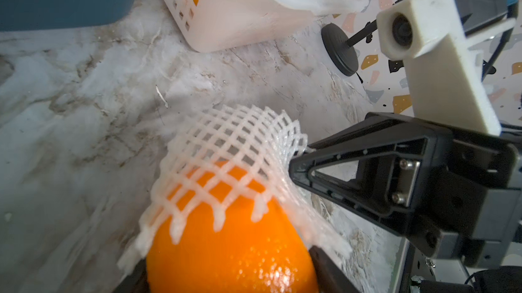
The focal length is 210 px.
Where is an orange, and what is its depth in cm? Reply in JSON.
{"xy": [241, 271], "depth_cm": 6.7}
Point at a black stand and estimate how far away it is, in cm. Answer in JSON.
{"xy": [337, 45], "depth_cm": 42.3}
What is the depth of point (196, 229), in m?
0.072
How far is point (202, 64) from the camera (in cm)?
20.6
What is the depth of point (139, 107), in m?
0.155
